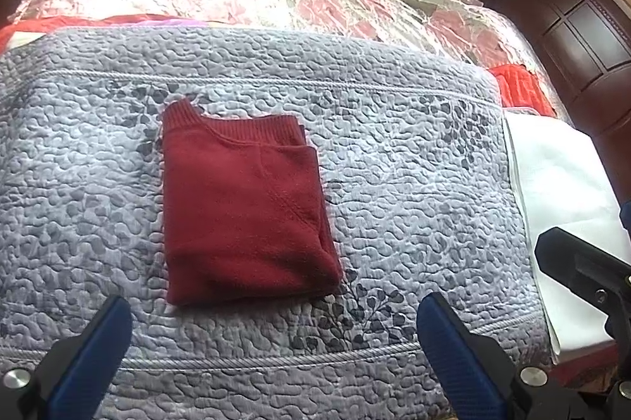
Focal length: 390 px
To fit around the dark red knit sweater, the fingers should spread 221 millimetres.
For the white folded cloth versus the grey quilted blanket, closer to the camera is the grey quilted blanket.
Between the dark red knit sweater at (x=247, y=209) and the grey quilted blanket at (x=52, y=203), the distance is 279 millimetres.
